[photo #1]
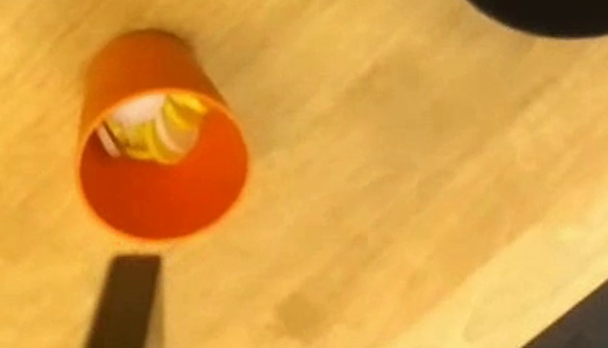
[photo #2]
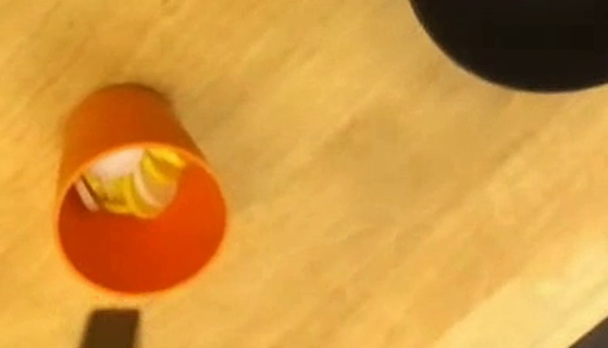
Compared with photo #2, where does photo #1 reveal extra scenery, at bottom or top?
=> Bottom.
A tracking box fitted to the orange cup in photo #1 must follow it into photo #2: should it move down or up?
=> Down.
